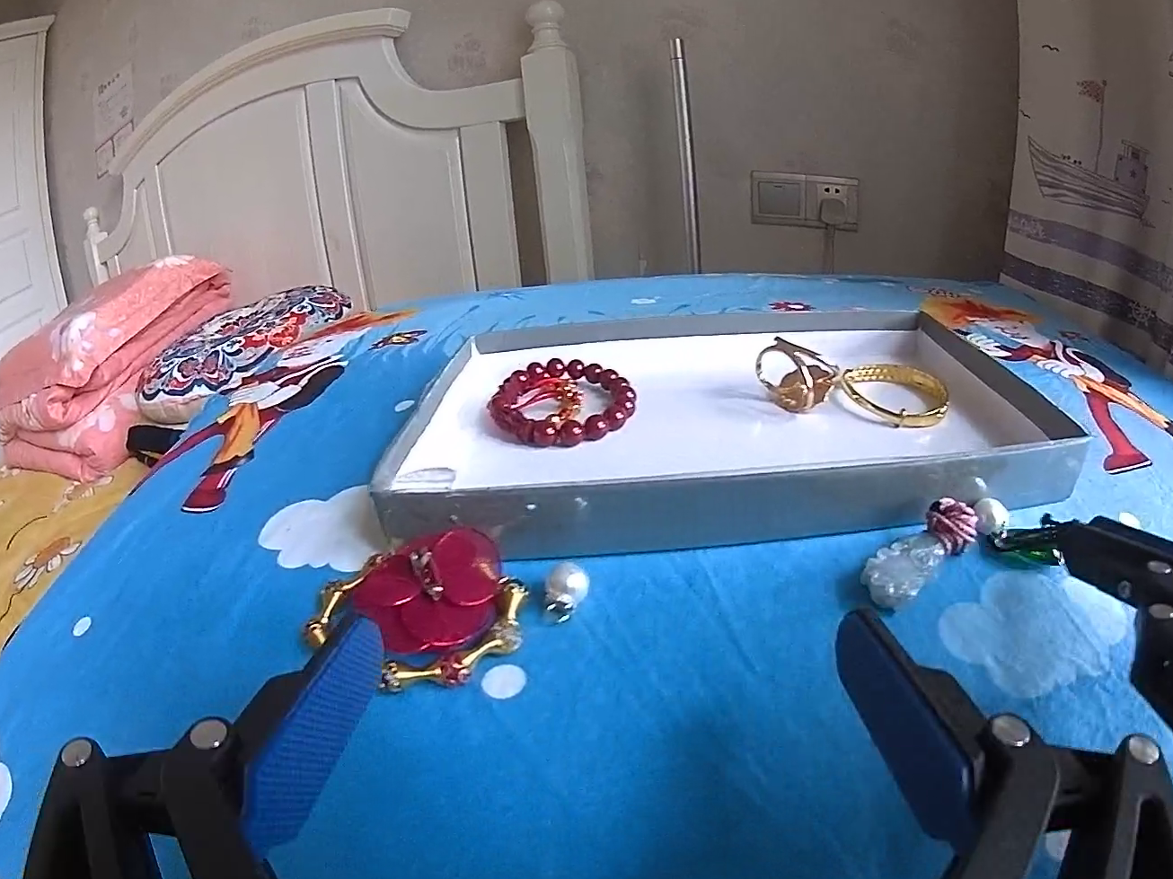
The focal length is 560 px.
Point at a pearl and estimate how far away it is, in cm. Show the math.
Pixel: (568, 585)
Edges: (546, 613), (580, 568)
Size in pixels = sqrt((580 - 546)^2 + (613 - 568)^2) = 56 px
True size ≈ 1.8 cm
Distance from the camera = focal length * true size / size in pixels = 560 * 1.8 / 56 = 18.0 cm
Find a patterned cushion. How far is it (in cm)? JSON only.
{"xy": [254, 344], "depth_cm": 59.7}
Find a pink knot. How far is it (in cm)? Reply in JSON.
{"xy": [953, 523], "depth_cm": 16.5}
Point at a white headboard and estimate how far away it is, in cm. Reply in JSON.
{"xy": [326, 166], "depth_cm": 83.1}
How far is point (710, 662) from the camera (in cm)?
15.0
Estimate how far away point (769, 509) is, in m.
0.18
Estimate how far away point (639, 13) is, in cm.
66.5
